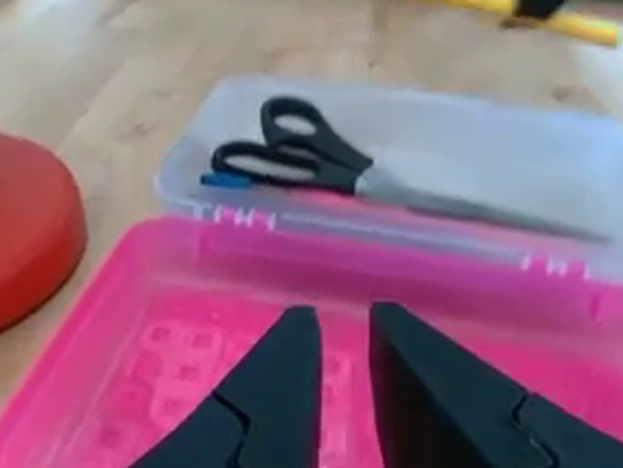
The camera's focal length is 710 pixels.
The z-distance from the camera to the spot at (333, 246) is 28.8 cm.
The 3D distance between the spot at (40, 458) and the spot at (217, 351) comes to 7.5 cm.
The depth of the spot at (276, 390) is 7.7 cm.
